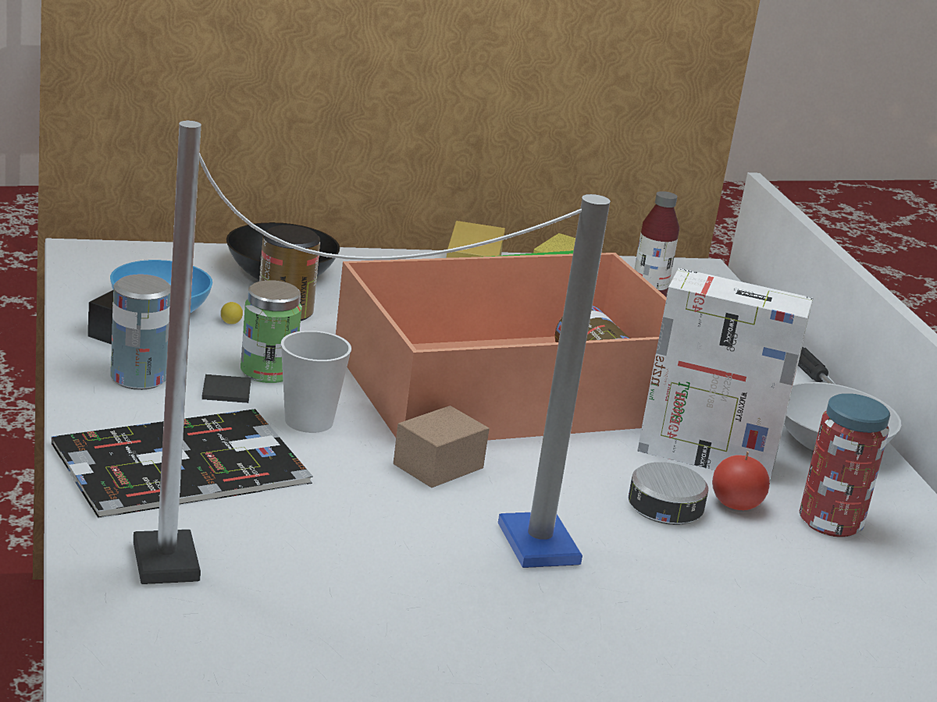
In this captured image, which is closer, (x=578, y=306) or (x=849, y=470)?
(x=578, y=306)

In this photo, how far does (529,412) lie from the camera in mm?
1918

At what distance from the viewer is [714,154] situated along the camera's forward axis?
255.0 cm

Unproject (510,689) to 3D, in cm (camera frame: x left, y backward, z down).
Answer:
(-3.8, -148.6, 30.6)

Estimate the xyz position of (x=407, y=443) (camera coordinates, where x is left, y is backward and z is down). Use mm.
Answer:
(67, -1807, 102)

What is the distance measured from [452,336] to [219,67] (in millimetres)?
534

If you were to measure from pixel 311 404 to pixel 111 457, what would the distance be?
0.234 metres

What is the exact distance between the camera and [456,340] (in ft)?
7.032

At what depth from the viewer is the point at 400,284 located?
2075 millimetres

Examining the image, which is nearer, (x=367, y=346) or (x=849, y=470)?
(x=849, y=470)

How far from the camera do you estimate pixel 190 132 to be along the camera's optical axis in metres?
1.407

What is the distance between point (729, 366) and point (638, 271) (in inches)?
20.51

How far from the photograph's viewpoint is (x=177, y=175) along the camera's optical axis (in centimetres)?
142.8

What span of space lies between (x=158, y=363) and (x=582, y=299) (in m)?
0.577

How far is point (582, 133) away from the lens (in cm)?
248.5

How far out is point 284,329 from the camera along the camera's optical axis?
194.5 centimetres

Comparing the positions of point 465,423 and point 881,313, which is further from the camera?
point 881,313
